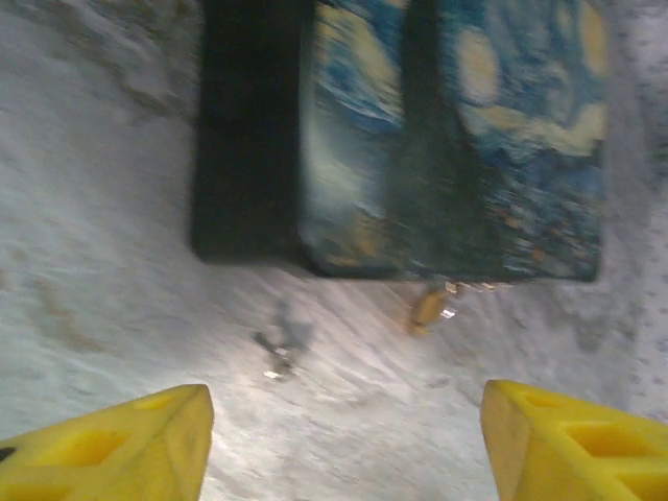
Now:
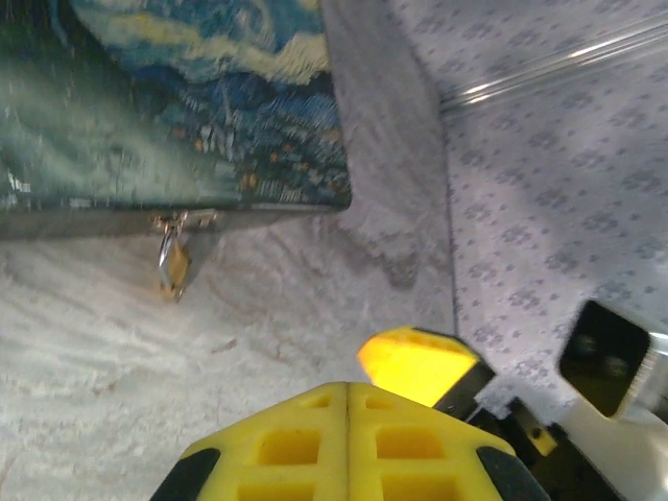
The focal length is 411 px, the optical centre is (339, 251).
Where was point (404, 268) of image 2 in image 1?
[592, 330]
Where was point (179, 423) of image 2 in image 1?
[397, 446]
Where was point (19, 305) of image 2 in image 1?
[319, 322]
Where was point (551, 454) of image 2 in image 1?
out of view
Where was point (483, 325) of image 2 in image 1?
[663, 408]
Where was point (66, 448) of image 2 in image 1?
[326, 447]
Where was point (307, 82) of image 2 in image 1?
[588, 153]
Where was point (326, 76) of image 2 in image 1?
[600, 144]
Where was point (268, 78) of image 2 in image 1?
[562, 154]
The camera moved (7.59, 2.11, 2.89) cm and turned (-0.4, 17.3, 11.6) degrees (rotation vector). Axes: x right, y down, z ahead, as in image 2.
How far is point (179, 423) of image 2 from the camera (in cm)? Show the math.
Match in image 1: (397, 446)
Lens distortion: small
Corrected for the turn = (397, 446) rotated by (0.4, -17.3, -11.6) degrees = (310, 437)
Shift in x = 310 − 179 = 131 px
Pixels from centre = 310 − 339 = -29 px
Depth = (focal length × move right − pixels from centre × move ahead) / shift = (411 × 7.59 − (-29) × 2.89) / 131 = (3119.49 − (-83.81)) / 131 = 3203.3 / 131 = 24.5 cm
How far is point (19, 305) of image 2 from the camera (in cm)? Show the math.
Match in image 1: (319, 322)
Lens distortion: small
Corrected for the turn = (319, 322) rotated by (0.4, -17.3, -11.6) degrees = (206, 339)
Shift in x = 206 − 19 = 187 px
Pixels from centre = 206 − 339 = -133 px
Depth = (focal length × move right − pixels from centre × move ahead) / shift = (411 × 7.59 − (-133) × 2.89) / 187 = (3119.49 − (-384.37)) / 187 = 3503.86 / 187 = 18.7 cm
